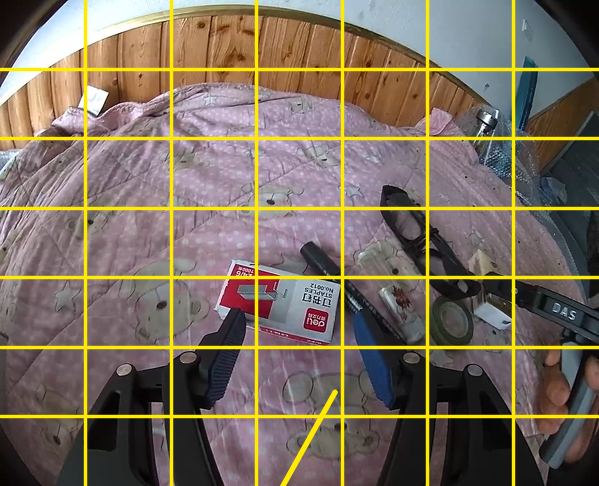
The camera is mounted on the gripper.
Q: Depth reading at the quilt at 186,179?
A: 21.1 centimetres
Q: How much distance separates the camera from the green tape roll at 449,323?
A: 15.2 centimetres
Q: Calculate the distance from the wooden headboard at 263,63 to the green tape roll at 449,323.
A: 48.9 centimetres
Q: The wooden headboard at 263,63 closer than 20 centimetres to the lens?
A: no
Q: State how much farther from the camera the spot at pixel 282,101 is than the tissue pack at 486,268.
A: 18.4 centimetres
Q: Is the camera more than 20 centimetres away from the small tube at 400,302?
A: no
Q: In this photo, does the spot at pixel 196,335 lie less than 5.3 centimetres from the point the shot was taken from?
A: no
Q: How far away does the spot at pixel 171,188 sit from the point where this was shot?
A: 19.9 centimetres
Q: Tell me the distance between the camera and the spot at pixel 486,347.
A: 14.5 centimetres
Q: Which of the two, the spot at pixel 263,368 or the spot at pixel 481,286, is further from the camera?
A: the spot at pixel 481,286
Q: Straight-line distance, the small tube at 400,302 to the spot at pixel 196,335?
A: 13.8 centimetres
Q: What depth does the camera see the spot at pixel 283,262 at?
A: 16.6 centimetres
